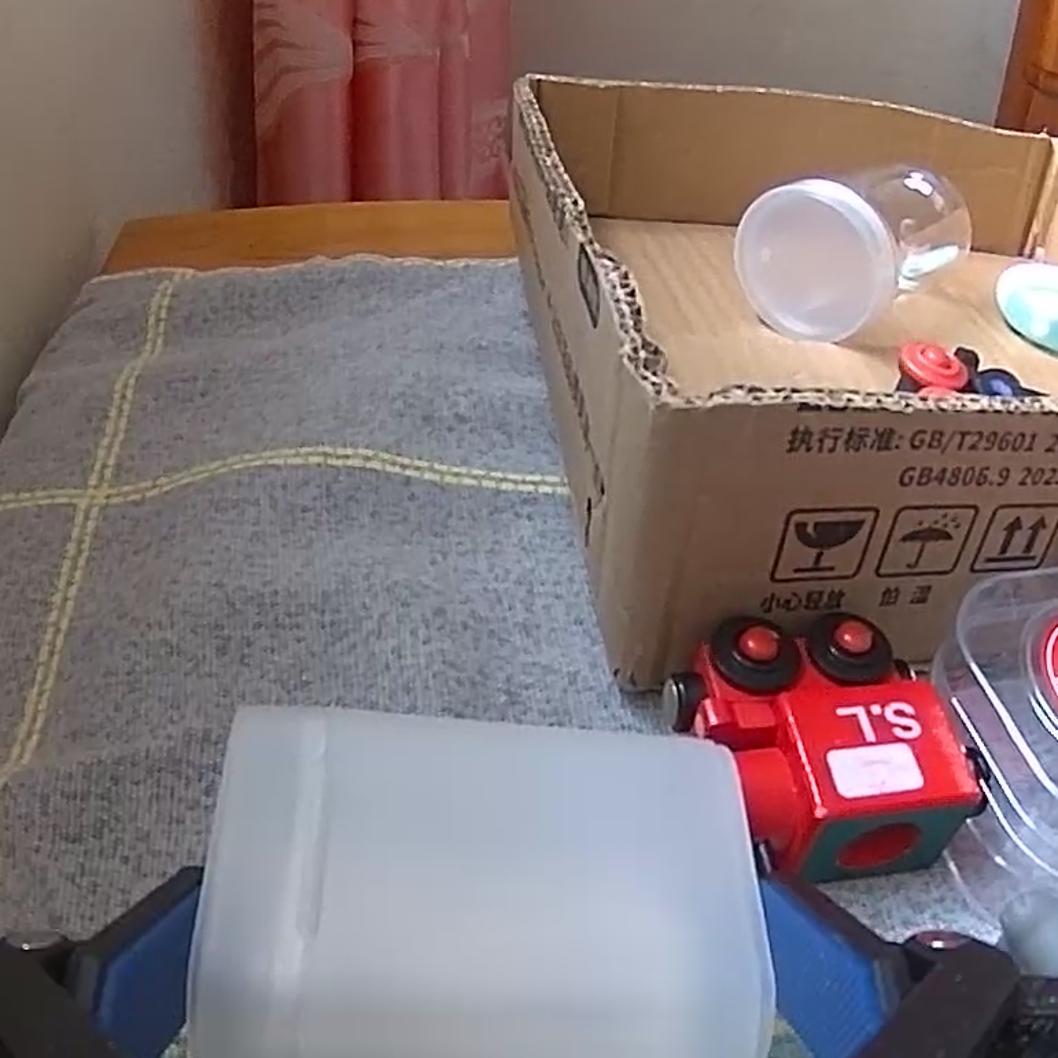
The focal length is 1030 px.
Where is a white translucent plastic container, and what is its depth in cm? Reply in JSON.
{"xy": [449, 920], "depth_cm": 12.5}
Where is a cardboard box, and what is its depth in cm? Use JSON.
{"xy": [747, 467], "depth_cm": 17.9}
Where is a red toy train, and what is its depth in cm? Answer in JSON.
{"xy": [852, 765], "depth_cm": 17.9}
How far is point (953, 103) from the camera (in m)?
1.20
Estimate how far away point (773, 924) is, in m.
0.12
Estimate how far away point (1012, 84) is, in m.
1.08
